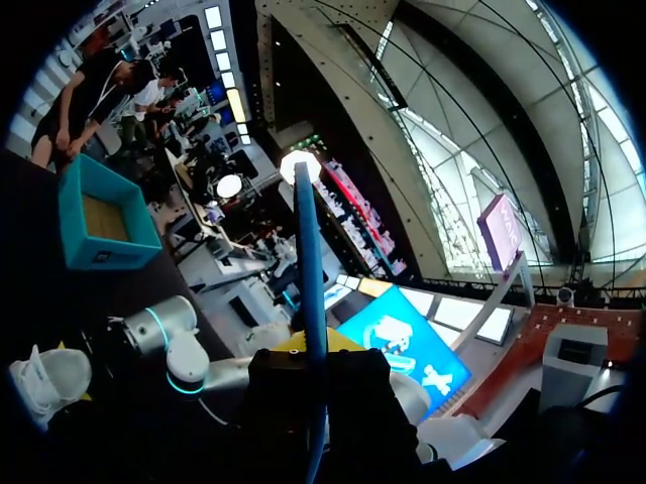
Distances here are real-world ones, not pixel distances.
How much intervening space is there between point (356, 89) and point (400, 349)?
19.298ft

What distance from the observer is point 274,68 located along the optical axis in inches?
191.68

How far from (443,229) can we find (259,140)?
6.183 m

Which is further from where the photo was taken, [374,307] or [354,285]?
[354,285]

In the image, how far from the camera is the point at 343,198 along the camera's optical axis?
6.179 meters

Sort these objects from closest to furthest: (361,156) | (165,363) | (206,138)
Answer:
(165,363)
(206,138)
(361,156)

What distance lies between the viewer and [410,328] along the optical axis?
4.662ft

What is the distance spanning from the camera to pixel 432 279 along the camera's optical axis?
19.564 ft

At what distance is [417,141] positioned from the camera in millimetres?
4536

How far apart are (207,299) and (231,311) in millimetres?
515

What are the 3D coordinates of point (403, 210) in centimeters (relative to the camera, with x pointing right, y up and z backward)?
(233.1, 104.1, -571.6)

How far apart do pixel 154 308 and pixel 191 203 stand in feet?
5.823

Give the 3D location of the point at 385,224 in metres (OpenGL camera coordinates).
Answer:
(1.993, 0.701, -6.460)

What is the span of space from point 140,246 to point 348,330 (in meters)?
1.434

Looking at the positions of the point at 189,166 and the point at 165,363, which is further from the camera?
the point at 189,166

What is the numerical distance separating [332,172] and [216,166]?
323.9 centimetres

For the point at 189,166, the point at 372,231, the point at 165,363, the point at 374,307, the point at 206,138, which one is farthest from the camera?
the point at 372,231

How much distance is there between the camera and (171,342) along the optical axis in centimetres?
34.2

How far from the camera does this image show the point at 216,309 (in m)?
1.899

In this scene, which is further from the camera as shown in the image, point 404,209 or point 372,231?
point 372,231

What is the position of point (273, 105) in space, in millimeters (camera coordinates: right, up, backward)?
(-1546, 4534, -5634)

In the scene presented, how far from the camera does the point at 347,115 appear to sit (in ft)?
16.867

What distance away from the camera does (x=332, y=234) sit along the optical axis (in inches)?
264.09
